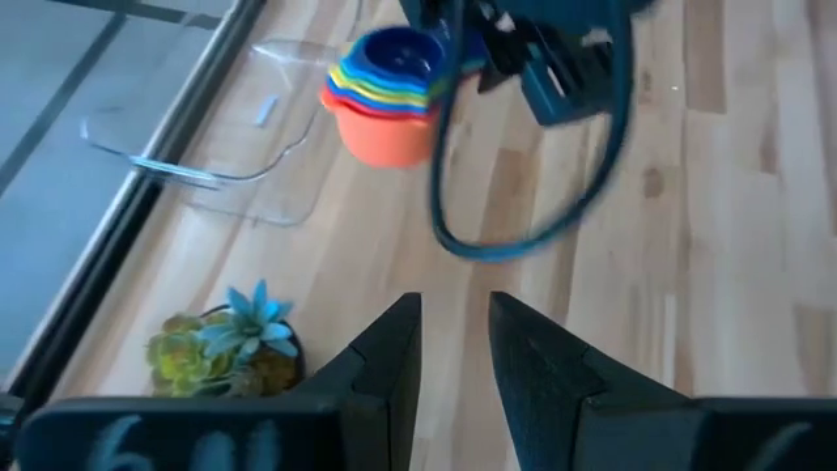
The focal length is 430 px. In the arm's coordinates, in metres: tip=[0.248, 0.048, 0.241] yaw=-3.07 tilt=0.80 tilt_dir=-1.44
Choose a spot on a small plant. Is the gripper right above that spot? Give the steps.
Small plant: pixel (224, 347)
Where the gripper would land: (454, 401)
Error right in the image ≈ -0.142 m
Error up in the image ≈ 0.023 m
Image right, in the arm's axes = (cos(yaw), sin(yaw)) = (cos(-3.07), sin(-3.07)) = (-0.997, -0.072)
Image up, in the arm's axes = (-sin(yaw), cos(yaw)) = (0.072, -0.997)
Move = error right * image right + error up * image up = -0.142 * (-0.997, -0.072) + 0.023 * (0.072, -0.997) = (0.143, -0.013) m
Goal = tip + move = (0.248, 0.048) + (0.143, -0.013) = (0.391, 0.035) m
Distance to move = sqrt(0.143^2 + (-0.013)^2) = 0.144 m
Lined up (within 0.02 m)? 0.144 >= 0.02, so no
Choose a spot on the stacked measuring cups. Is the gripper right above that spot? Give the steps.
Stacked measuring cups: pixel (383, 87)
Where the gripper would land: (454, 401)
Error right in the image ≈ -0.037 m
Error up in the image ≈ 0.158 m
Image right, in the arm's axes = (cos(yaw), sin(yaw)) = (cos(-3.07), sin(-3.07)) = (-0.997, -0.072)
Image up, in the arm's axes = (-sin(yaw), cos(yaw)) = (0.072, -0.997)
Move = error right * image right + error up * image up = -0.037 * (-0.997, -0.072) + 0.158 * (0.072, -0.997) = (0.048, -0.155) m
Goal = tip + move = (0.248, 0.048) + (0.048, -0.155) = (0.296, -0.107) m
Distance to move = sqrt(0.048^2 + (-0.155)^2) = 0.162 m
Lined up (within 0.02 m)? 0.162 >= 0.02, so no
